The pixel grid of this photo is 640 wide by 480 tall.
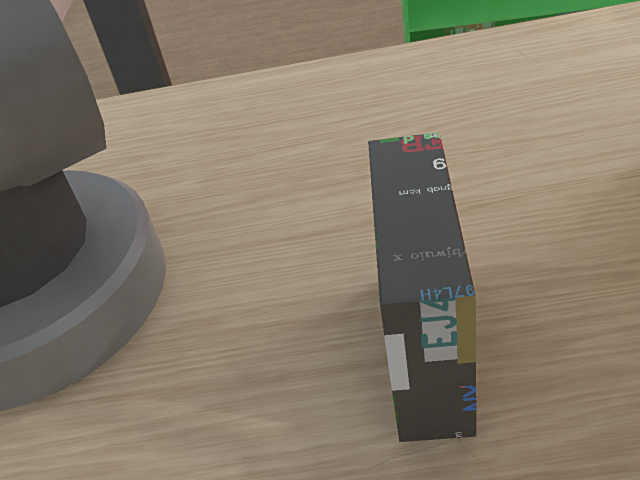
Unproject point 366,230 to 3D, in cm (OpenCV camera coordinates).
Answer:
(2.3, -0.5, 34.2)

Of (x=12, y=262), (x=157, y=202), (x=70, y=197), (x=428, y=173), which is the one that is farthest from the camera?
(x=157, y=202)

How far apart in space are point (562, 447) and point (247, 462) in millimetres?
114

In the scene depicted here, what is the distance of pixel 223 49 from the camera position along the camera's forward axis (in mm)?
2713

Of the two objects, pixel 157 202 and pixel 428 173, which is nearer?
pixel 428 173

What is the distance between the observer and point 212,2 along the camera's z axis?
3.109 metres

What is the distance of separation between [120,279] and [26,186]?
0.054 meters

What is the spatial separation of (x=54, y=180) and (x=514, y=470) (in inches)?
8.53

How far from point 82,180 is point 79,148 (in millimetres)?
84

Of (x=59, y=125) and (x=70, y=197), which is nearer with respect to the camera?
(x=59, y=125)

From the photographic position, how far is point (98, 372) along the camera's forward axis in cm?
29.9

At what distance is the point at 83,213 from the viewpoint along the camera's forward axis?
32.3 centimetres

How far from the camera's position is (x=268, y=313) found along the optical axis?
31.0 centimetres

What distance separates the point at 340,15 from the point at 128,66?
1.014 m

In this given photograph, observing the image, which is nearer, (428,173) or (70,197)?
(428,173)

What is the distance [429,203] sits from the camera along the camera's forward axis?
232 millimetres

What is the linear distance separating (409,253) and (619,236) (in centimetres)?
14.6

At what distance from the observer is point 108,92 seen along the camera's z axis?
258.4 cm

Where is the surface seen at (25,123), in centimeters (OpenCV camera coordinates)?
(-10.6, -4.2, 24.5)

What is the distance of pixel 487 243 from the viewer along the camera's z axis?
1.056 ft

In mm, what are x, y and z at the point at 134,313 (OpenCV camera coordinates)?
(-83, 33, 304)

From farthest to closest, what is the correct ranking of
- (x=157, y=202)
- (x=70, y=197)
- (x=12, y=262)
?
(x=157, y=202) → (x=70, y=197) → (x=12, y=262)

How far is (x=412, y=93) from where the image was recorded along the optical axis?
0.435 metres
